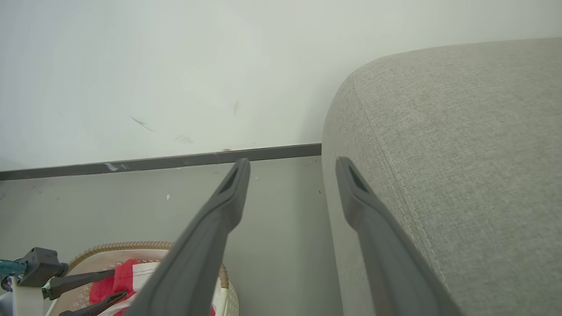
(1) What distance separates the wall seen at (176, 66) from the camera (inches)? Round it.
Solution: ~17 inches
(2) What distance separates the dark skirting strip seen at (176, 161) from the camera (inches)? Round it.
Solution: ~25 inches
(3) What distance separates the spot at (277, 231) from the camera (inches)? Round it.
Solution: ~20 inches
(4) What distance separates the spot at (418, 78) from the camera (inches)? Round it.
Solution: ~9 inches
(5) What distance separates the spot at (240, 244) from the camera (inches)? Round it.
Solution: ~20 inches
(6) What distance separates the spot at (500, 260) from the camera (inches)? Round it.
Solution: ~4 inches
